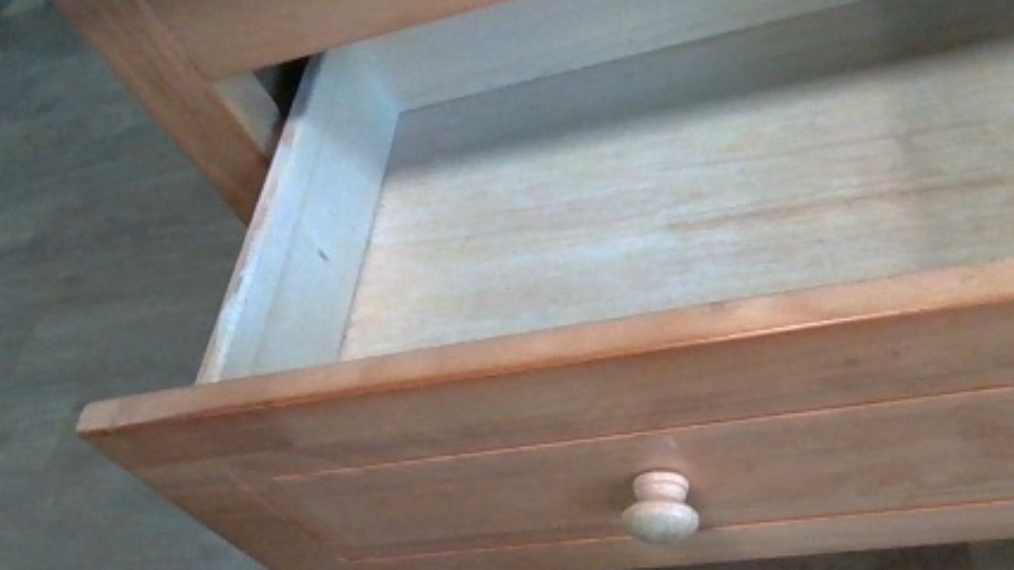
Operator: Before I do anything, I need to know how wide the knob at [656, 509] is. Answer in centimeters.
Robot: 2.1 centimeters
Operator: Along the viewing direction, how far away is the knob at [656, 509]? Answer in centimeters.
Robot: 30.4 centimeters
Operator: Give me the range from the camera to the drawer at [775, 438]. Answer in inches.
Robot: 11.4 inches
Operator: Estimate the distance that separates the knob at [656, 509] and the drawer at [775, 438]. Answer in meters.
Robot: 0.044 meters
